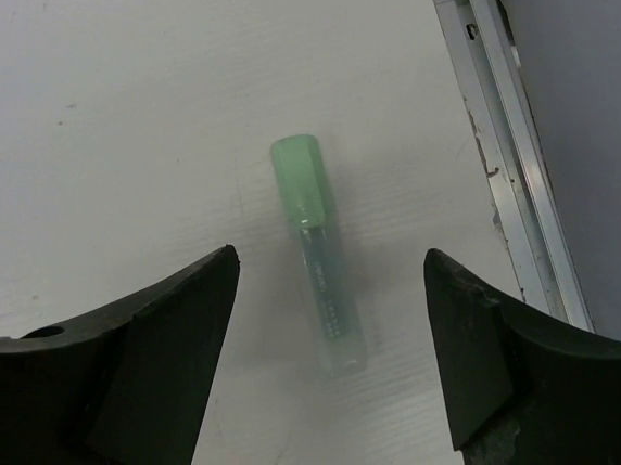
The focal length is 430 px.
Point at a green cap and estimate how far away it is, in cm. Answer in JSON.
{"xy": [300, 171], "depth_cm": 20.5}
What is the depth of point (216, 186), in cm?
21.4
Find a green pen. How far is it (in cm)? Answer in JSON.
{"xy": [307, 198], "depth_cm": 20.7}
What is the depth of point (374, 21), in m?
0.224
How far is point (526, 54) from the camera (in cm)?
24.8
